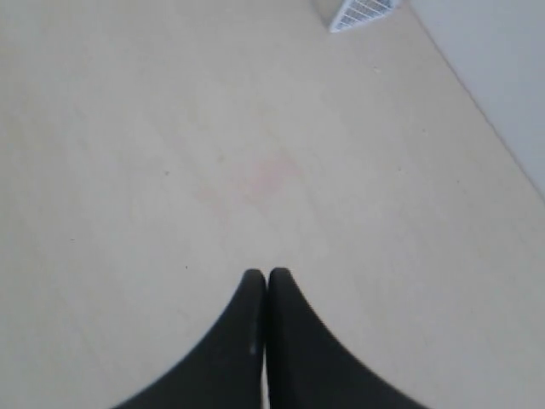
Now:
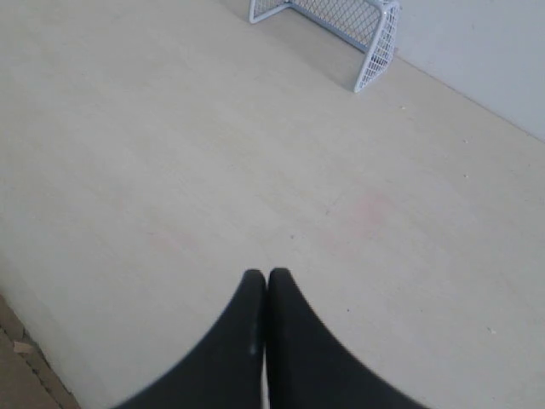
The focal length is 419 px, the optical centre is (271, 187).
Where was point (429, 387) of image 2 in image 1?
hidden
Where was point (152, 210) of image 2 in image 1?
[24, 90]
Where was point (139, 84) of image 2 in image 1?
out of view
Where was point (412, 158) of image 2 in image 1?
[353, 130]
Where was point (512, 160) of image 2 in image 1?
[466, 171]
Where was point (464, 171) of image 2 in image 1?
[403, 165]
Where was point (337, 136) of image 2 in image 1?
[280, 77]
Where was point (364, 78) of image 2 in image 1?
[345, 19]
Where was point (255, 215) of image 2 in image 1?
[137, 134]
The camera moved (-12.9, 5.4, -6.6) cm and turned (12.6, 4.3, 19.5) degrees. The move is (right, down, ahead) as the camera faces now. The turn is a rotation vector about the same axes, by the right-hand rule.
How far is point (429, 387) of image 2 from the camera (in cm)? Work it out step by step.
Match in image 1: hidden, so can't triangulate
Depth ≈ 36.1 cm
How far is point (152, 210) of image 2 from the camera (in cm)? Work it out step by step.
Match in image 1: (24, 90)
Lens distortion: small
Without the rotation = (24, 90) rotated by (-12.6, -4.3, -19.5) degrees = (-22, 276)
Disparity in x = -22 − 152 = -174 px
Pixels from centre = -22 − 271 = -293 px
Depth = (focal length × move right − pixels from centre × move ahead) ÷ disparity = (419 × (-12.9) − (-293) × (-6.6)) ÷ (-174) = (-5405.1 − 1933.8) ÷ (-174) = -7338.9 ÷ (-174) = 42.2 cm
